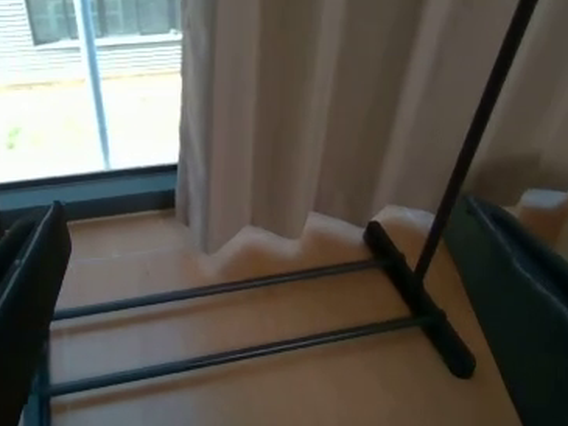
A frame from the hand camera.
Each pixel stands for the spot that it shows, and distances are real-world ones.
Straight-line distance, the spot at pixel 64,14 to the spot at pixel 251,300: 68 centimeters.
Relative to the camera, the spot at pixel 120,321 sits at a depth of 96 centimeters.
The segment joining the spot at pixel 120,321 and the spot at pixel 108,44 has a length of 57 centimeters.
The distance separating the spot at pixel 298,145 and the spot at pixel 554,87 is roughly 57 centimeters.
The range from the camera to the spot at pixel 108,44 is 103 centimeters.
